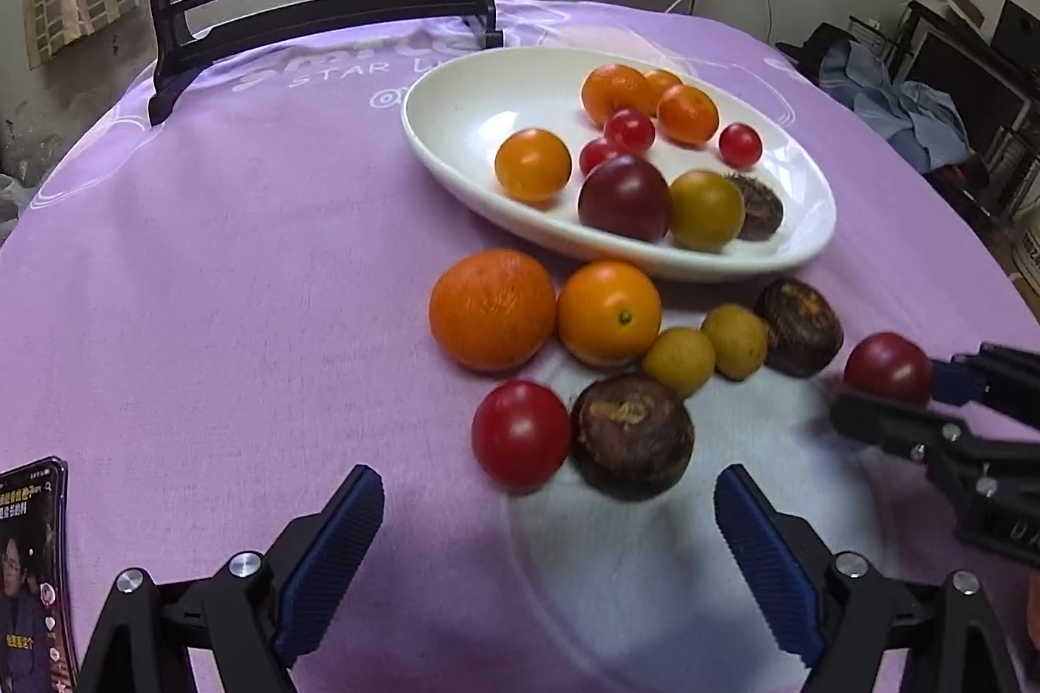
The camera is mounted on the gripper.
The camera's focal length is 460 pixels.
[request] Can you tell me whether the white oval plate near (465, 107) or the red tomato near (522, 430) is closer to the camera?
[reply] the red tomato
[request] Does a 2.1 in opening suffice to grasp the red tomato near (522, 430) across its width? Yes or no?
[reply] yes
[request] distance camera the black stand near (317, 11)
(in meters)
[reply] 0.320 m
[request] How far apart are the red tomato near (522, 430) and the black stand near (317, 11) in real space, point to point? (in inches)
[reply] 18.5 in
